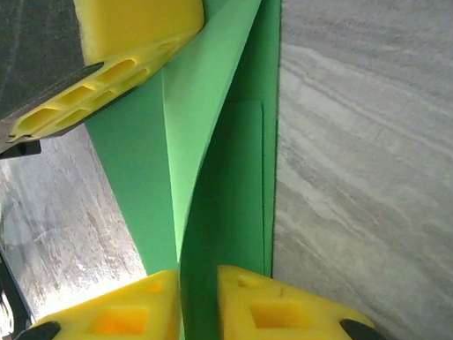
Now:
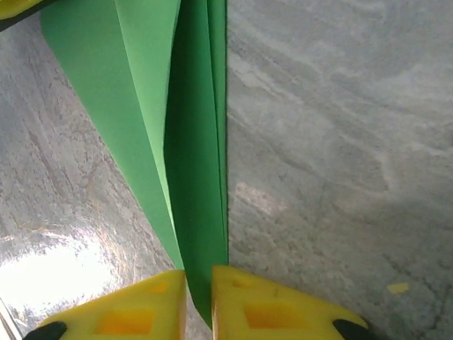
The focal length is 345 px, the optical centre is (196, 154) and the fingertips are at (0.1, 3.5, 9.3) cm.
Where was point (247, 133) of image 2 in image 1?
[321, 265]
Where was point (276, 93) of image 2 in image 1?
[354, 230]
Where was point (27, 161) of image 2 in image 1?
[85, 239]
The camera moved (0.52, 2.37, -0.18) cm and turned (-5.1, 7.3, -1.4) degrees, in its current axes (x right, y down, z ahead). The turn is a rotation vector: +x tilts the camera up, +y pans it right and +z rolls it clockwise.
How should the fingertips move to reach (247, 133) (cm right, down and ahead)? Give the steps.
Same point in image 1: (321, 265)
Lens distortion: small
Corrected for the turn = (321, 265) rotated by (5.1, -7.3, 1.4) degrees = (269, 231)
Parallax in y = 231 − 133 = 98 px
Pixels from centre = 231 − 154 = 77 px
Depth = (focal length × move down − pixels from centre × move ahead) / parallax = (345 × 2.37 − 77 × (-0.18)) / 98 = (817.65 − (-13.86)) / 98 = 831.51 / 98 = 8.5 cm
Right of the camera = (x − centre x) × depth / focal length = (247 − 196) × 8.5 / 345 = 1.3 cm
Down from the camera = (y − centre y) × depth / focal length = (133 − 154) × 8.5 / 345 = -0.5 cm
From the fingertips = (right, down, depth) − fingertips = (1.3, -0.5, 8.5) − (0.1, 3.5, 9.3) = (1.2, -4.0, -0.8) cm
If I closed now, would that point be between the fingertips? no
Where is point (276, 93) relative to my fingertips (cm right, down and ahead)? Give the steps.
Same point in image 1: (354, 230)
Lens distortion: small
Corrected for the turn = (354, 230) rotated by (5.1, -7.3, 1.4) degrees = (300, 199)
Parallax in y = 199 − 93 = 106 px
Pixels from centre = 199 − 154 = 45 px
Depth = (focal length × move down − pixels from centre × move ahead) / parallax = (345 × 2.37 − 45 × (-0.18)) / 106 = (817.65 − (-8.1)) / 106 = 825.75 / 106 = 7.8 cm
Right of the camera = (x − centre x) × depth / focal length = (276 − 196) × 7.8 / 345 = 1.8 cm
Down from the camera = (y − centre y) × depth / focal length = (93 − 154) × 7.8 / 345 = -1.4 cm
From the fingertips = (right, down, depth) − fingertips = (1.8, -1.4, 7.8) − (0.1, 3.5, 9.3) = (1.7, -4.9, -1.5) cm
If I closed now, would that point be between the fingertips? no
